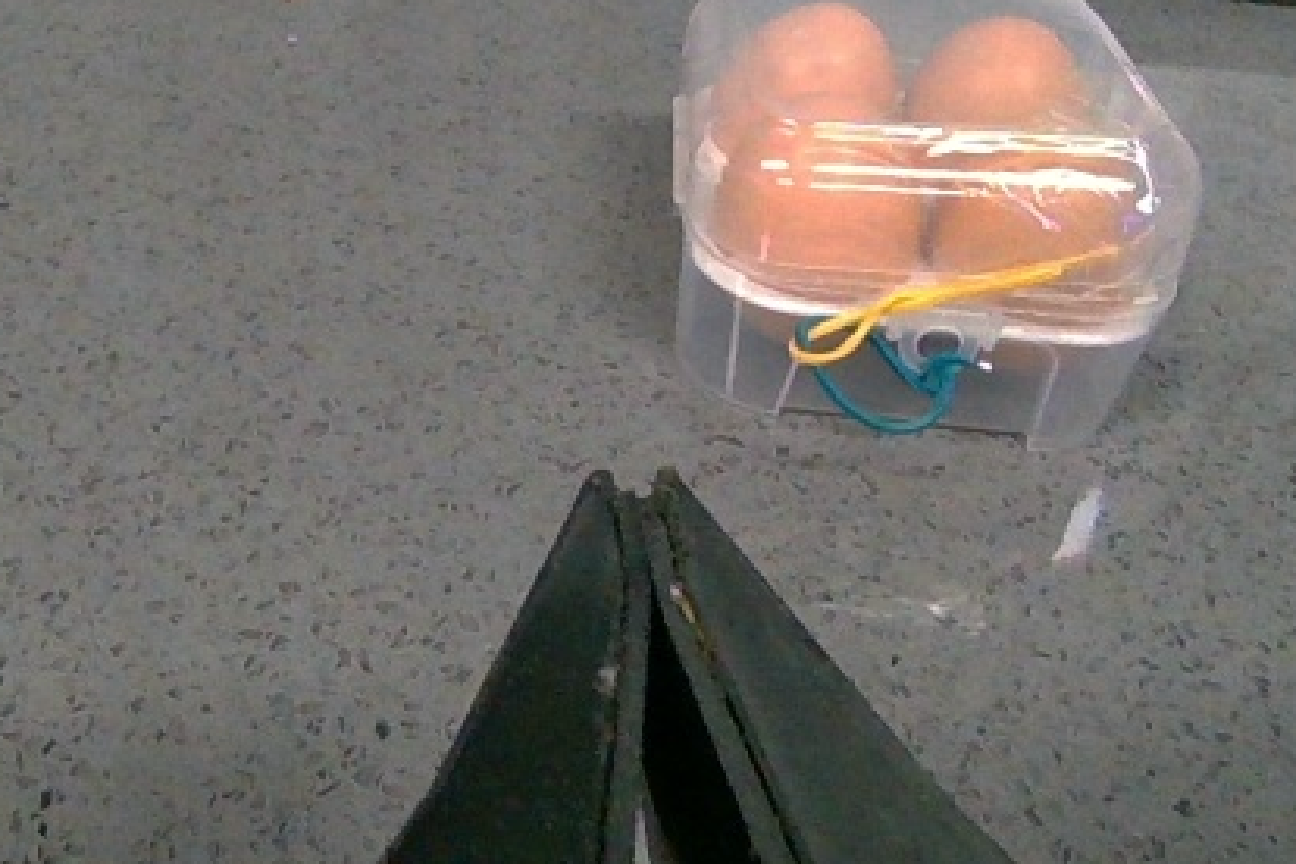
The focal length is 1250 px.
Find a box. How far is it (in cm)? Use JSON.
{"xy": [937, 189], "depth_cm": 23.7}
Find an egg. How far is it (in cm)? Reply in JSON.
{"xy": [1000, 70], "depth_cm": 27.4}
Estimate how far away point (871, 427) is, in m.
0.258
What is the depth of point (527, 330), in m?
0.278
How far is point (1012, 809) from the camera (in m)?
0.189
